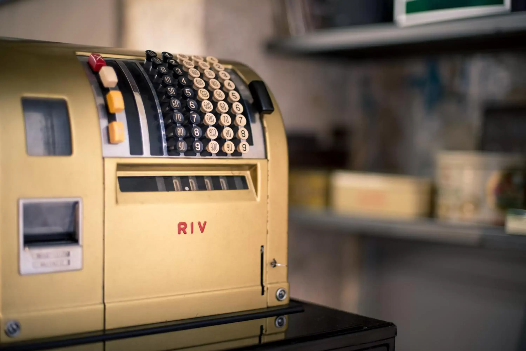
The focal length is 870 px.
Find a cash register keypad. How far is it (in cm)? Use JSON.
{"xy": [175, 103], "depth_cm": 106.6}
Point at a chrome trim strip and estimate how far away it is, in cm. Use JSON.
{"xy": [139, 108], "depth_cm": 104.6}
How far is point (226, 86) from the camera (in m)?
1.135
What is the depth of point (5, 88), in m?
0.964
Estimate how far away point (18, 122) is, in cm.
96.0
